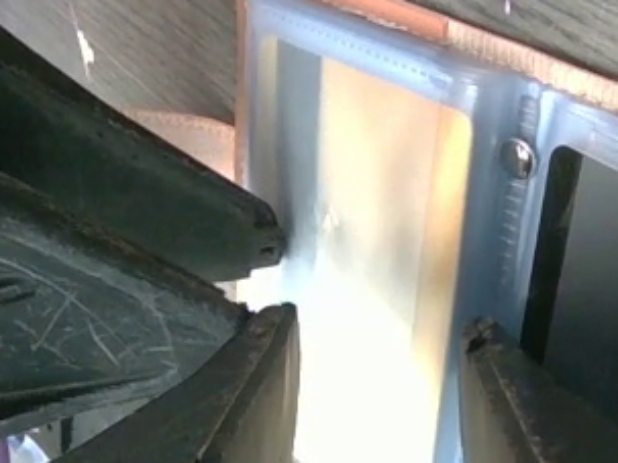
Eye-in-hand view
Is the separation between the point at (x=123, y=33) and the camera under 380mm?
Yes

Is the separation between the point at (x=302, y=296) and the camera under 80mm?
No

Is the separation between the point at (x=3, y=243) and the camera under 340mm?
Yes

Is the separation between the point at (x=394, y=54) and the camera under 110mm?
No

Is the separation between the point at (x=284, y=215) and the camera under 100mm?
No

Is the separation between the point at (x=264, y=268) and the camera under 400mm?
Yes

